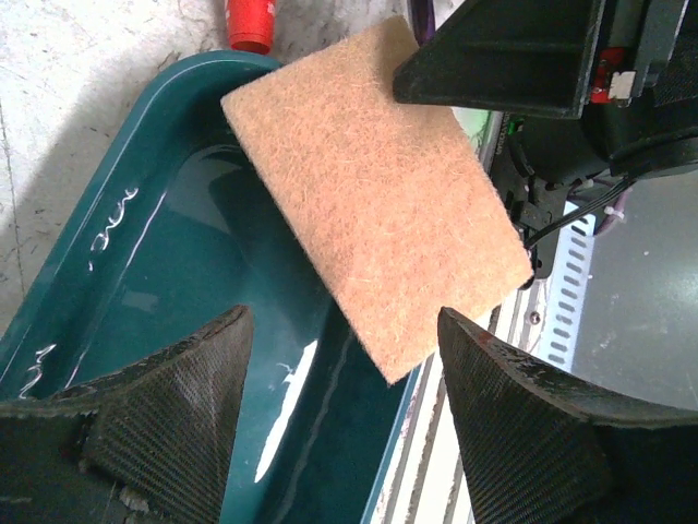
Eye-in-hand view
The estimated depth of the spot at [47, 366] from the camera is 18.7 centimeters.
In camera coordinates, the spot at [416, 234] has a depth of 20.5 centimeters.
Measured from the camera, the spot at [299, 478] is 24.1 centimeters away.
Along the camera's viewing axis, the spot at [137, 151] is 18.2 centimeters out.
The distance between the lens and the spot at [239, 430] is 23.7 centimeters.
